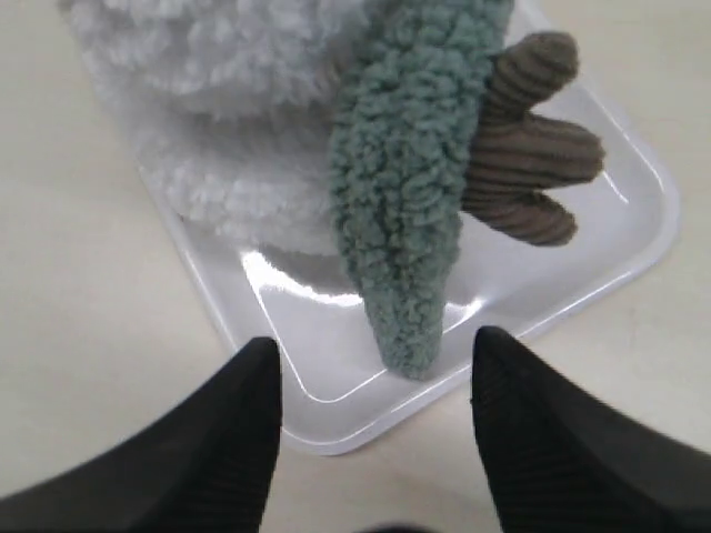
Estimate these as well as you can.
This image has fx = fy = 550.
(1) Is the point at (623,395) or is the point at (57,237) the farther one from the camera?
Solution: the point at (57,237)
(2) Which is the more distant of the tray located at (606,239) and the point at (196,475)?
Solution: the tray located at (606,239)
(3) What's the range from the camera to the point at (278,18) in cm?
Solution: about 10.9 centimeters
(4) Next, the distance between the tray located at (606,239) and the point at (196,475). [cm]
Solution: about 21.9 centimeters
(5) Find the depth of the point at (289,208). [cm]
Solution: about 16.5 centimeters
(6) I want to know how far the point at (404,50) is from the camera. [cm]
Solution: about 11.5 centimeters
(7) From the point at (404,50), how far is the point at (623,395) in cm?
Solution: about 17.8 centimeters
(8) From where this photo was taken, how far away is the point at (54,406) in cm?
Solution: about 24.5 centimeters
